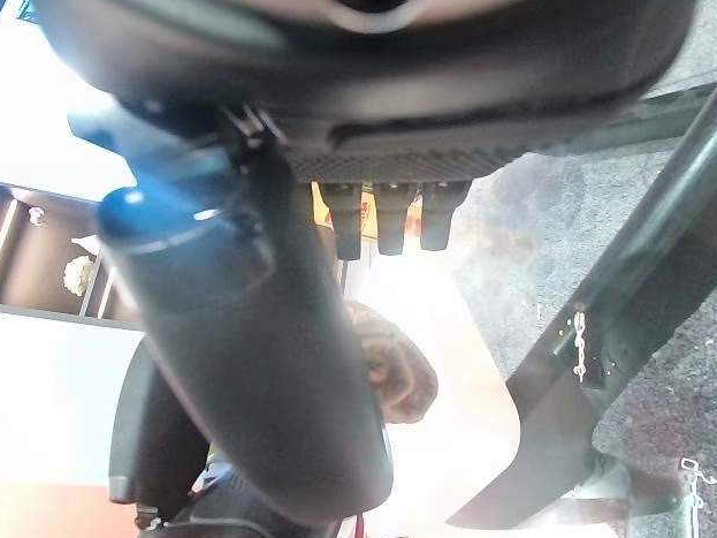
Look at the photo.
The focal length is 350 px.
**Question:** distance camera the spot at x=319, y=286
Answer in mm.
**Answer:** 62 millimetres

**Question:** Tell me how far into the scene the spot at x=334, y=310 sits, measured from the camera. Answer in mm.
**Answer:** 66 millimetres

**Question:** What's the spatial distance between the spot at x=274, y=499 and the spot at x=310, y=416 (mm)?
**Answer:** 26 millimetres

